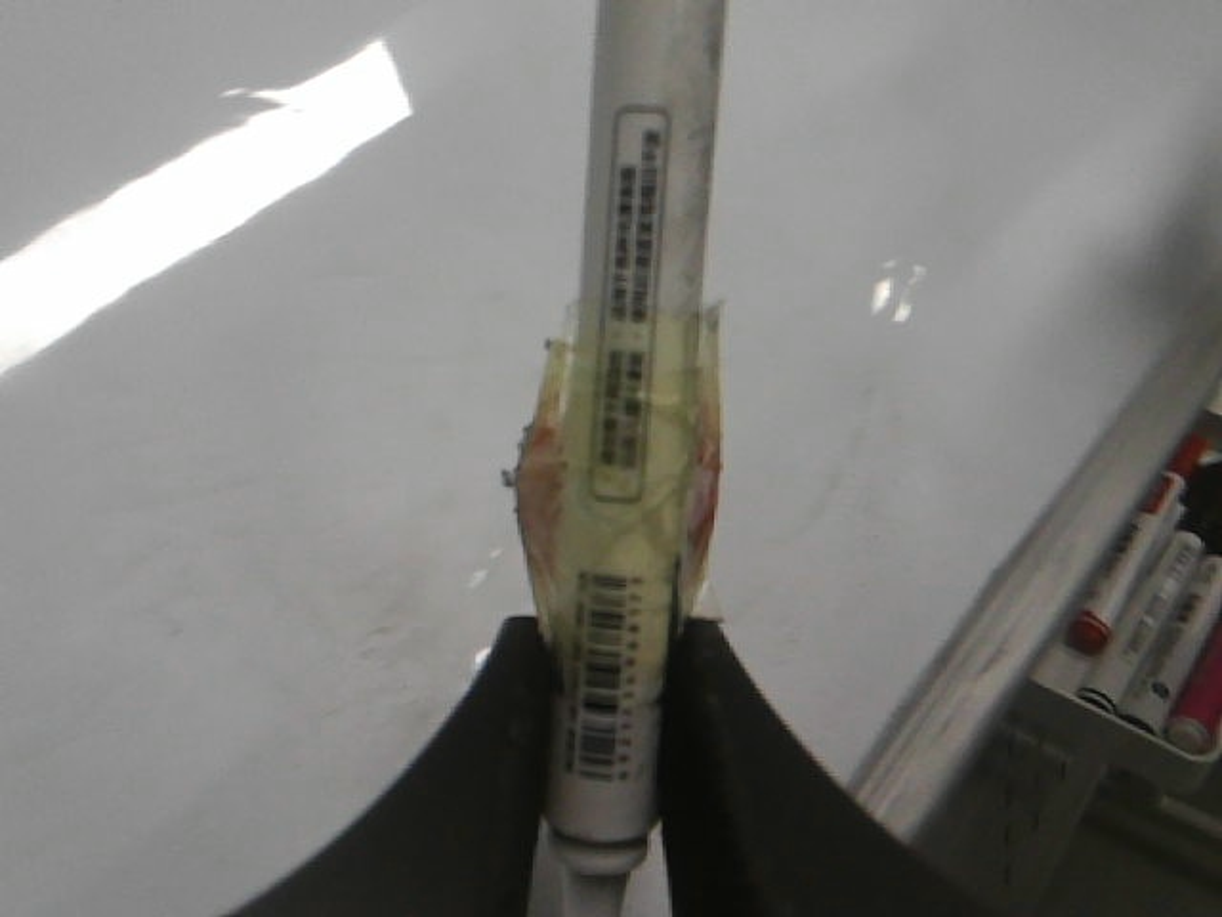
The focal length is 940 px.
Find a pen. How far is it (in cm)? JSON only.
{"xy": [650, 287], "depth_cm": 9.1}
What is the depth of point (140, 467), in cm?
16.7
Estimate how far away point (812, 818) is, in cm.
7.4
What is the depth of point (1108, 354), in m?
0.283
